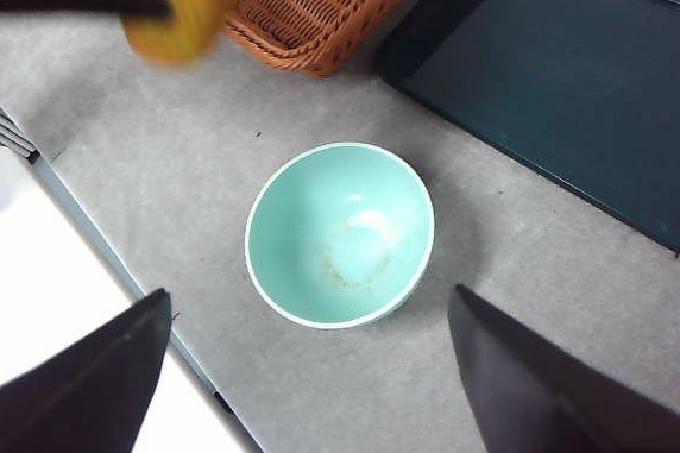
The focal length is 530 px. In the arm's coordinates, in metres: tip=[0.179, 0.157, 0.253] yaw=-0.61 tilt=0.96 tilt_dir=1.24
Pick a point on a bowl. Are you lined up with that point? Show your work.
Bowl: at (338, 234)
Where the gripper would land if lowered straight down: (451, 420)
Error right in the picture ≈ -0.061 m
Error up in the picture ≈ 0.121 m
Picture right, in the arm's axes = (cos(yaw), sin(yaw)) = (cos(-0.61), sin(-0.61)) = (0.820, -0.573)
Picture up, in the arm's axes = (-sin(yaw), cos(yaw)) = (0.573, 0.820)
Move = error right × picture right + error up × picture up = -0.061 × (0.820, -0.573) + 0.121 × (0.573, 0.820) = (0.019, 0.134) m
Goal = tip + move = (0.179, 0.157) + (0.019, 0.134) = (0.198, 0.291) m
Distance to move = √(0.019² + 0.134²) = 0.135 m
Lined up (within 0.02 m)? 0.135 ≥ 0.02, so no
